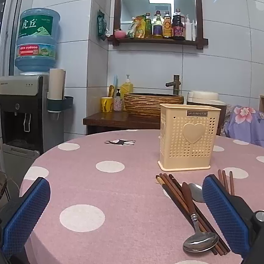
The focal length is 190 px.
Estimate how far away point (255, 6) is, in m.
1.118
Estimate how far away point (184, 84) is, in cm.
139.2
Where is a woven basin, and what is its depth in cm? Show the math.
Location: (153, 101)
Edge pixels: (153, 118), (154, 94)
Apparent size = √((154 − 153)² + (118 − 94)²) = 24 px
Real size ≈ 13.9 cm
Depth = focal length × real size / apparent size = 190 × 13.9 / 24 = 110.0 cm
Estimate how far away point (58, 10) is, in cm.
106.5
